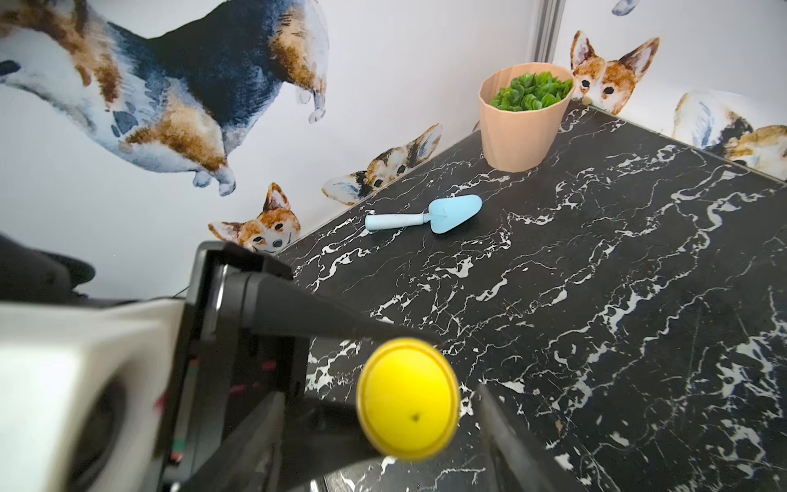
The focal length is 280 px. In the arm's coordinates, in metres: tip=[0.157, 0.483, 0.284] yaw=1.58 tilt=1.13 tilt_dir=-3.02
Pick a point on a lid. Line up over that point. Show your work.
Lid: pixel (408, 398)
Spot straight below the gripper: (384, 406)
Offset right in the picture ~ 0.010 m
Offset up in the picture ~ 0.000 m
Picture right, in the arm's axes = (cos(yaw), sin(yaw)) = (cos(1.58), sin(1.58)) = (-0.009, 1.000)
Picture up, in the arm's axes = (-sin(yaw), cos(yaw)) = (-1.000, -0.009)
Move = offset right * picture right + offset up * picture up = 0.010 * (-0.009, 1.000) + 0.000 * (-1.000, -0.009) = (0.000, 0.010) m
Goal = tip + move = (0.157, 0.483) + (0.000, 0.010) = (0.157, 0.493) m
Length of the move = sqrt(0.000**2 + 0.010**2) = 0.010 m
Lined up before moving (within 0.02 m)? 0.010 < 0.02, so yes
